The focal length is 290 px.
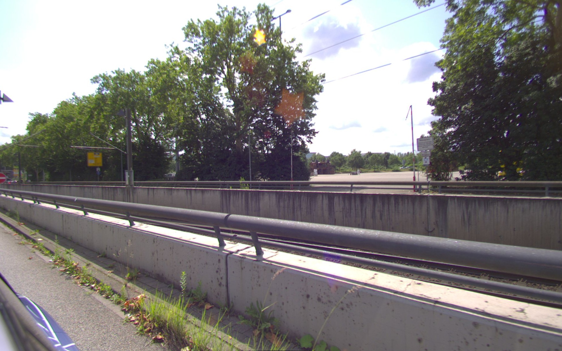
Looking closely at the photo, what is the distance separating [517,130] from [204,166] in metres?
29.3

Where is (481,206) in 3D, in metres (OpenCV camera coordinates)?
(5.60, 0.86, 8.00)

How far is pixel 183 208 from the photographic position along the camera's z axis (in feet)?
58.9

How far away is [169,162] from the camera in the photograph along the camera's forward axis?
161ft

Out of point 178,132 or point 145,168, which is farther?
point 145,168

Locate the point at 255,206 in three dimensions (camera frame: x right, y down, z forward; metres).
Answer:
(-0.99, 1.46, 13.79)

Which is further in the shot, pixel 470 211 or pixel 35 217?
pixel 35 217

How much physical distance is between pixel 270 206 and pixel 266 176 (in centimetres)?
1445

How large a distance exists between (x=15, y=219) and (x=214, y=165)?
22765 millimetres

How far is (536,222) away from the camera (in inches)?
285

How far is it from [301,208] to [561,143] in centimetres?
1369

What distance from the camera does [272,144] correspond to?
90.8 feet

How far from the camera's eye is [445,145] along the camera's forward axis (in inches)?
749

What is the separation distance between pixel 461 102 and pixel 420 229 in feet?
46.8

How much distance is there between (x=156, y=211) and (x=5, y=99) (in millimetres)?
11024

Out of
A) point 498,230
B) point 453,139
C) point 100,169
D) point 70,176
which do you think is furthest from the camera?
point 70,176

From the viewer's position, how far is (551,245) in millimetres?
7081

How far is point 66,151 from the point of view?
225ft

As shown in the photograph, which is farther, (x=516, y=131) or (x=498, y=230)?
(x=516, y=131)

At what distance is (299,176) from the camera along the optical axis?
1058 inches

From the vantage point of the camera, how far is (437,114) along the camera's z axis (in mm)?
18582

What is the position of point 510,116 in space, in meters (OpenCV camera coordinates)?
(12.78, -3.07, 15.98)

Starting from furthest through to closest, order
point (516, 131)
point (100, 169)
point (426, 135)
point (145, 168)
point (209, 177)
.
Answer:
point (100, 169) → point (145, 168) → point (209, 177) → point (426, 135) → point (516, 131)
